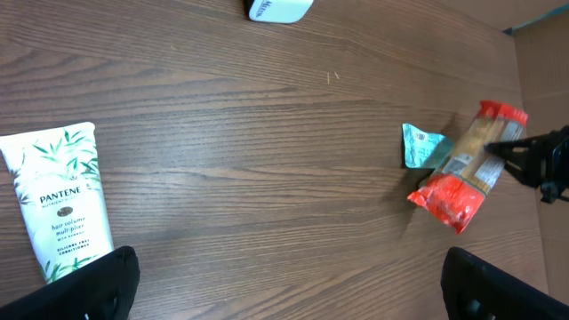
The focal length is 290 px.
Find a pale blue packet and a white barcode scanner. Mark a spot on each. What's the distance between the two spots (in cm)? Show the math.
Pale blue packet: pixel (428, 146), depth: about 54.1 cm
White barcode scanner: pixel (289, 12), depth: about 40.9 cm
Offset across the image: about 32.0 cm
Depth offset = 54.1 - 40.9 = 13.2 cm
Distance = sqrt(offset across the image^2 + depth offset^2) = sqrt(32.0^2 + 13.2^2) = 34.6 cm
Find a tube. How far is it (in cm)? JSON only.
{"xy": [50, 156], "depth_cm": 26.7}
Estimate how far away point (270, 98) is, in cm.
41.1
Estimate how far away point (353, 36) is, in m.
0.51
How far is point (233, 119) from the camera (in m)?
0.38
